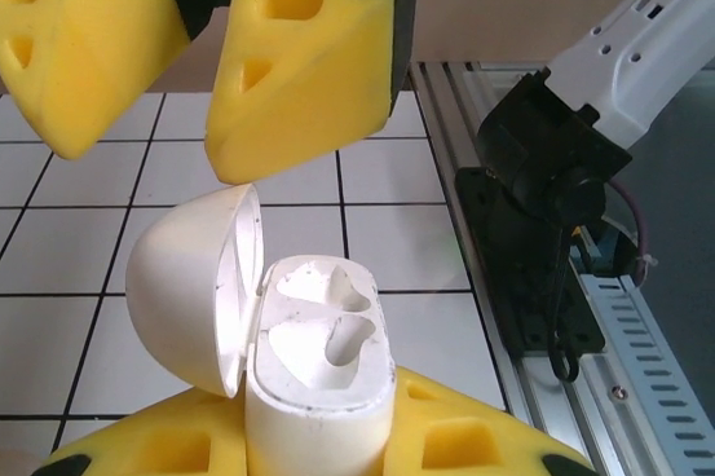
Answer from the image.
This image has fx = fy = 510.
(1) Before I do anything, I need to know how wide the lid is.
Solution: 1.8 centimetres
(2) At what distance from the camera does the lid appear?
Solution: 6.6 centimetres
